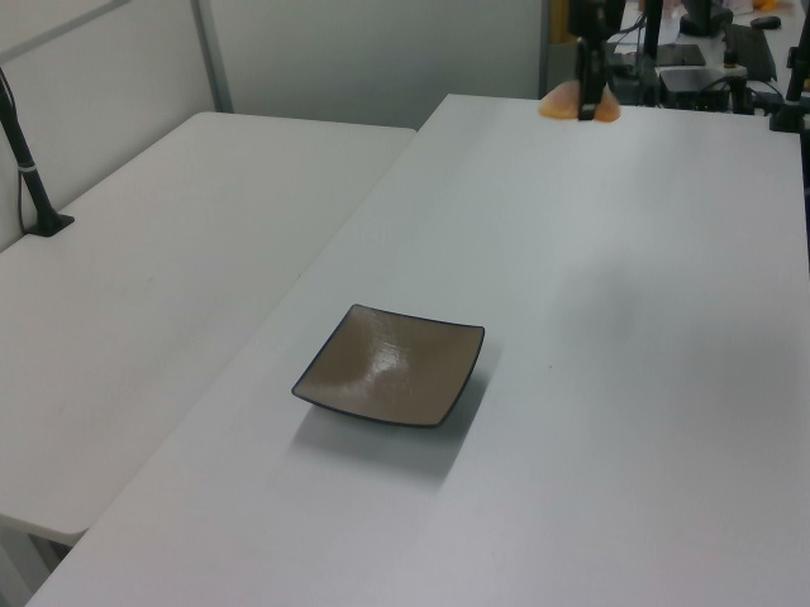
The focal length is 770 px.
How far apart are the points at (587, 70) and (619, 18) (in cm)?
8.0
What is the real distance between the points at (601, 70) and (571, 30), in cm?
7.1
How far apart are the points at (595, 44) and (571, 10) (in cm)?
5.6
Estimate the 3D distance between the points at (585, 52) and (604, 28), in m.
0.044
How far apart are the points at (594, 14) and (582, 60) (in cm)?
7.0
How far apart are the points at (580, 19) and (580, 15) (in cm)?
0.5
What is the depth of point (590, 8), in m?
1.018
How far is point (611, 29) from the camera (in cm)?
103.8
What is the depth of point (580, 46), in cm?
109.4
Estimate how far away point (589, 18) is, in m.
1.026
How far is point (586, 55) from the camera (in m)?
1.056
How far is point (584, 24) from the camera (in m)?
1.035
